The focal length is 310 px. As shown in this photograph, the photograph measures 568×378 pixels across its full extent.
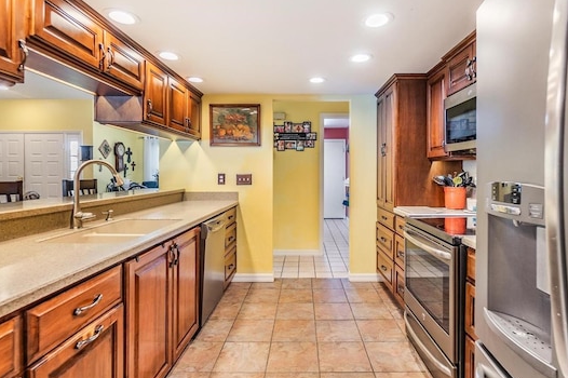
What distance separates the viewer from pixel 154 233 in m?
1.72

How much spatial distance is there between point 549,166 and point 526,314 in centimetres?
49

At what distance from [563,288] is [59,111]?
378 centimetres

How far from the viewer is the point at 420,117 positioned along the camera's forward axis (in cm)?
281

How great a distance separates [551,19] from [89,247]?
69.0 inches

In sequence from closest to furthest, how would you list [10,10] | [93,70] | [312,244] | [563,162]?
[563,162]
[10,10]
[93,70]
[312,244]

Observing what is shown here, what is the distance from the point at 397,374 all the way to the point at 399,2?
7.09 feet

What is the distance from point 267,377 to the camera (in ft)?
6.21

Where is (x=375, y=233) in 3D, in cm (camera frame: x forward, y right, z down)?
(352, 108, 52)

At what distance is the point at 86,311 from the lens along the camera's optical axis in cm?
118

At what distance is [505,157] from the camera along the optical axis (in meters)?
0.78

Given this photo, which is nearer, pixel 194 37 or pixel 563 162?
pixel 563 162

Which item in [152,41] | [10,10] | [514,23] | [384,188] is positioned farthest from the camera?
[384,188]

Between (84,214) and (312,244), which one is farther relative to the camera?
(312,244)

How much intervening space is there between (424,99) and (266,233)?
2.23 m

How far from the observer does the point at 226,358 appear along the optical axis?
2.11 m

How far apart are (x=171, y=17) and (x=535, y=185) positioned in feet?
6.49

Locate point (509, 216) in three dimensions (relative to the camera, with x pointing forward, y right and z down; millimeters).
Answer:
(750, 584, 71)

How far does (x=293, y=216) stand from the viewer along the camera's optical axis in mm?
4668

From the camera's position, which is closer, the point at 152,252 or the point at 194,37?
the point at 152,252

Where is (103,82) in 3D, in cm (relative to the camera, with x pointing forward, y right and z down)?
(196, -110, -66)

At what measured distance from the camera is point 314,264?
423 centimetres

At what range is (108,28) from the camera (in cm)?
192
